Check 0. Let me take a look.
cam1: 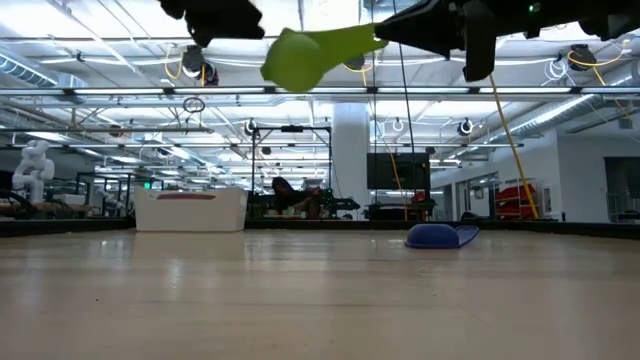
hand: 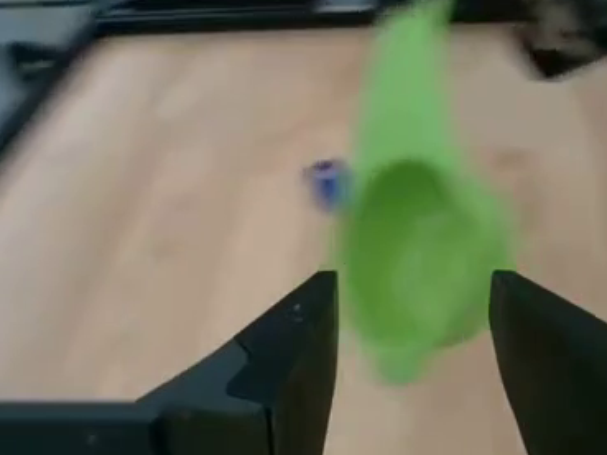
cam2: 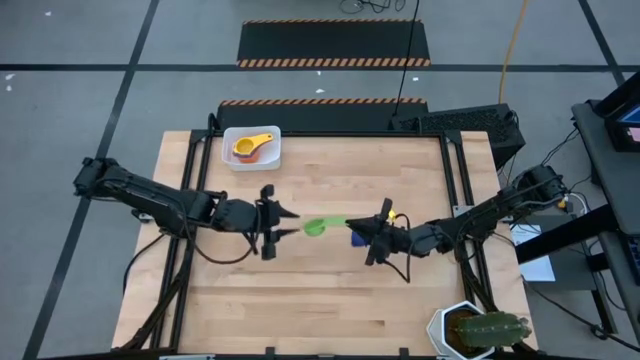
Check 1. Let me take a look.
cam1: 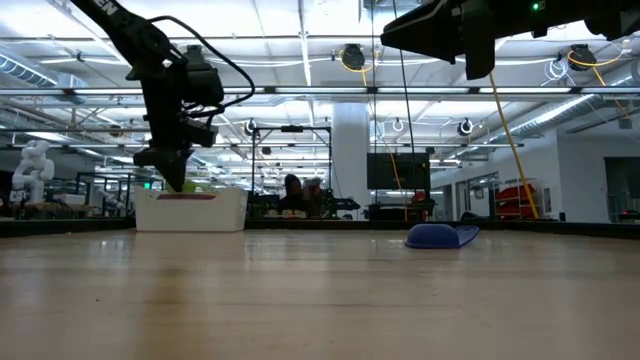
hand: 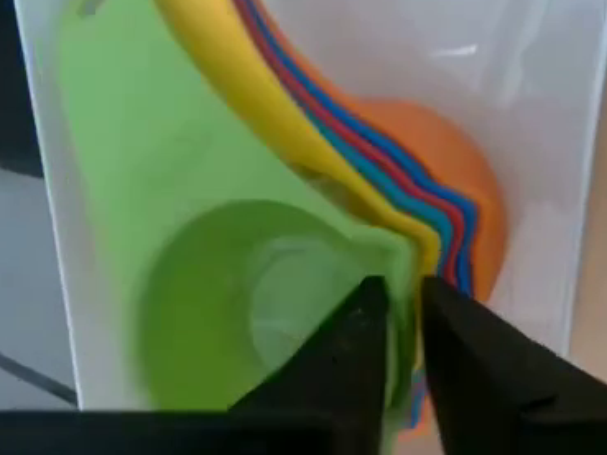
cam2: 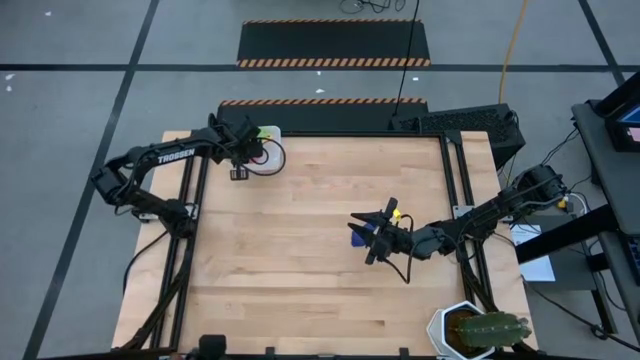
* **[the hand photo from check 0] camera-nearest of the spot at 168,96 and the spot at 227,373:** spot at 227,373
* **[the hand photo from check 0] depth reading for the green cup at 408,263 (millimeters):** 145
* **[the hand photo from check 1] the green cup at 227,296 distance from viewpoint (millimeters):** 133
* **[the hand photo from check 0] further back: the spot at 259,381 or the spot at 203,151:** spot at 203,151
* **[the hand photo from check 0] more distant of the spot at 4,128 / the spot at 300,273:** spot at 4,128
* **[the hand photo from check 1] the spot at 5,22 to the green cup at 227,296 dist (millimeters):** 1715
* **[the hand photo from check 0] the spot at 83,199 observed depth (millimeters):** 480
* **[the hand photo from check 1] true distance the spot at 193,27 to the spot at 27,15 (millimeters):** 49
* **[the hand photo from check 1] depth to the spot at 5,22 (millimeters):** 1536
